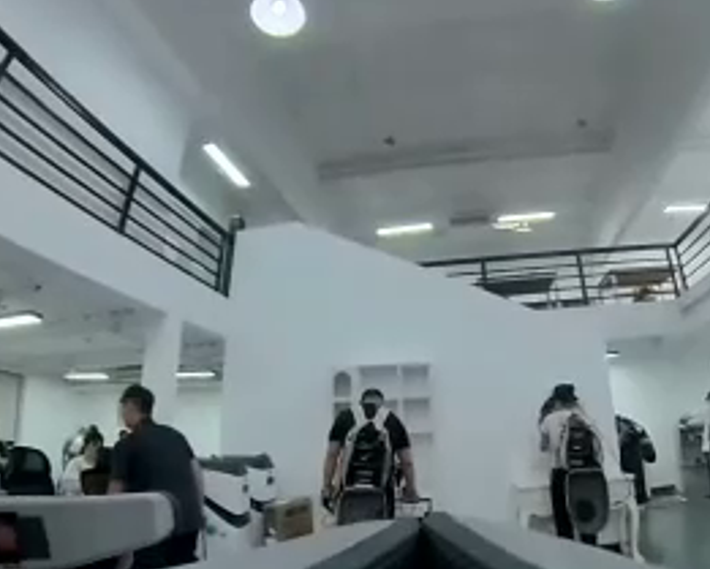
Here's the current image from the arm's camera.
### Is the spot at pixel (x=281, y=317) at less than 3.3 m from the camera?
no

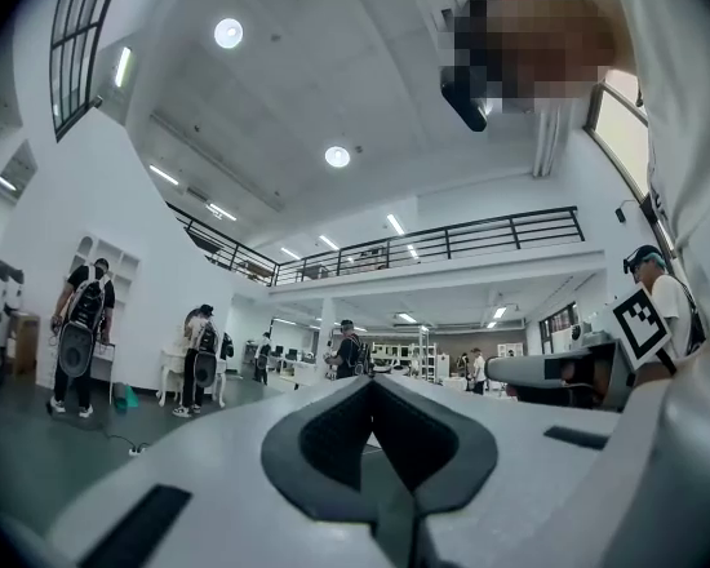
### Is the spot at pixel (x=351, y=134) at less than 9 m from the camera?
yes

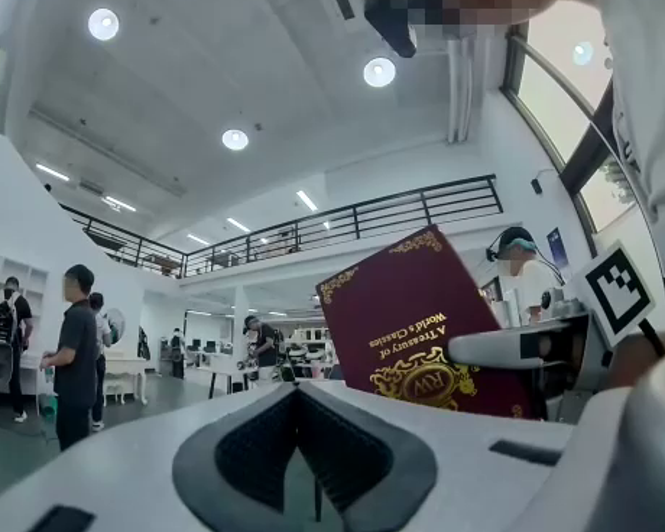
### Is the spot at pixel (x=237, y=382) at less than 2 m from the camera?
no

